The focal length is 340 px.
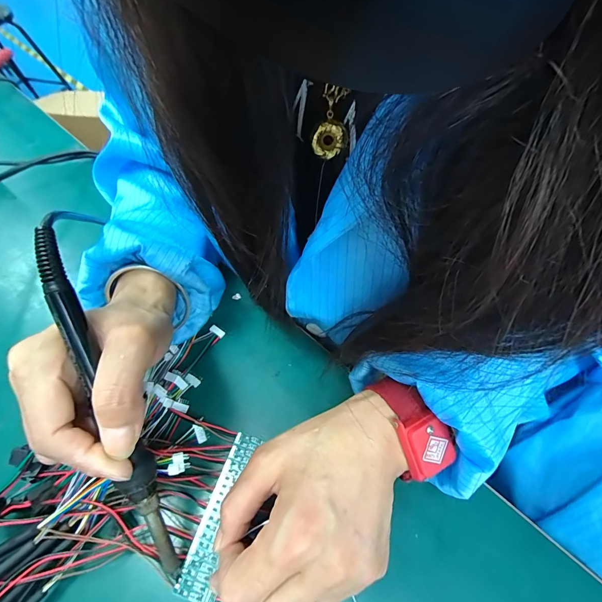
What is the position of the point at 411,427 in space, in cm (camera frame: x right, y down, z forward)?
(6.3, 7.2, 19.3)

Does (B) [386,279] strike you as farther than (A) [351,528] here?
Yes

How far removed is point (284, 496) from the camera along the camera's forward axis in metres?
0.170

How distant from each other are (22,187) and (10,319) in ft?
0.657

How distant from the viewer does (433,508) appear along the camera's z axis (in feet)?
0.742

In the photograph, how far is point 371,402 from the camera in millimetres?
209

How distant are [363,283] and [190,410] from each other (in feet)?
0.548

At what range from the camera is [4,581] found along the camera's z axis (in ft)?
0.630

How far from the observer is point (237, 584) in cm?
15.7

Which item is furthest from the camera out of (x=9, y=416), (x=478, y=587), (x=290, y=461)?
(x=9, y=416)

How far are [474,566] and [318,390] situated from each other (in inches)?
5.74

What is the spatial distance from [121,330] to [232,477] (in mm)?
129

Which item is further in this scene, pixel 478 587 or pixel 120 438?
pixel 478 587

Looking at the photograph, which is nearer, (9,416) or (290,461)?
(290,461)

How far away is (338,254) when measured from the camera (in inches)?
7.72

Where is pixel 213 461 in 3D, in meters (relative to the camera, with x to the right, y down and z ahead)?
(-0.063, 0.114, 0.242)

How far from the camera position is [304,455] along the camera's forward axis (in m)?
0.185

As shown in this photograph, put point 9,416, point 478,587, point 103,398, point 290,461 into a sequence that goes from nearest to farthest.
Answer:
point 103,398 < point 290,461 < point 478,587 < point 9,416

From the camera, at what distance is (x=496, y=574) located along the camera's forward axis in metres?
0.209

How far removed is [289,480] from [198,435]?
0.333 ft

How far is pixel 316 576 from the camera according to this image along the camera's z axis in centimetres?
15.4

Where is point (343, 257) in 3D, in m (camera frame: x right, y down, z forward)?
(0.025, -0.025, 0.196)

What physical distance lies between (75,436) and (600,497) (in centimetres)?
29.4
